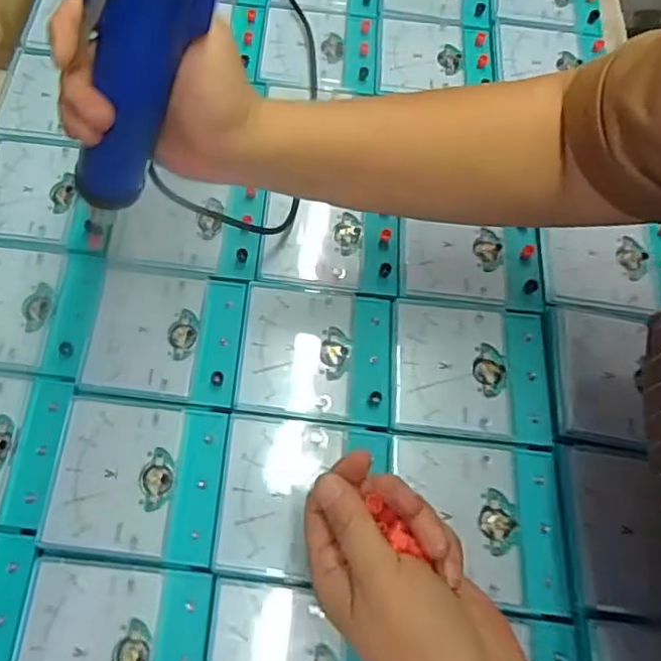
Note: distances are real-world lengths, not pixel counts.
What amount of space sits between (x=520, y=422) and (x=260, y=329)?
197 millimetres

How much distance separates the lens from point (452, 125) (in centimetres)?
33.0

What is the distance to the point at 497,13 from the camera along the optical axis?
598 mm

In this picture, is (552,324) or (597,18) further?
(597,18)

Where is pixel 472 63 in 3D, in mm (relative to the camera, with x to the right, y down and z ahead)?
(137, -260, 571)

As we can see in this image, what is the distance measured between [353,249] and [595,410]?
0.207m

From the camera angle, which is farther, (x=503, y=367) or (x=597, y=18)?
(x=597, y=18)

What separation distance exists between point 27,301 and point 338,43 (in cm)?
37.3

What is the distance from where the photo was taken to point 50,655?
0.385 metres

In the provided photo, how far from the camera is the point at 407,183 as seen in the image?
13.46 inches

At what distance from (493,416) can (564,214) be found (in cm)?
15.9

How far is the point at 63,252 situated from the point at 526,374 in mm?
368

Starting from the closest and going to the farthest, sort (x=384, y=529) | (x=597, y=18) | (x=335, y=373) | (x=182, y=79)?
(x=182, y=79) < (x=384, y=529) < (x=335, y=373) < (x=597, y=18)

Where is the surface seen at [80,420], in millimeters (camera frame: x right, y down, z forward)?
(-179, 63, 427)

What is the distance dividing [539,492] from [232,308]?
9.78 inches

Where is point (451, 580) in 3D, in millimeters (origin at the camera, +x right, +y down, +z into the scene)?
(57, 118, 327)

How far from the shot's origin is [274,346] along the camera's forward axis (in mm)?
460

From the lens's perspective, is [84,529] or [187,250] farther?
[187,250]

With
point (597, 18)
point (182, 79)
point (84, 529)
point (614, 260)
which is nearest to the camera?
point (182, 79)

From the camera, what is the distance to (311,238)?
48.9 cm

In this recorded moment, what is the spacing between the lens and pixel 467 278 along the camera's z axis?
0.500 m

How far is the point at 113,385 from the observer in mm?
431

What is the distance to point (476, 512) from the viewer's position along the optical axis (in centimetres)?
44.1
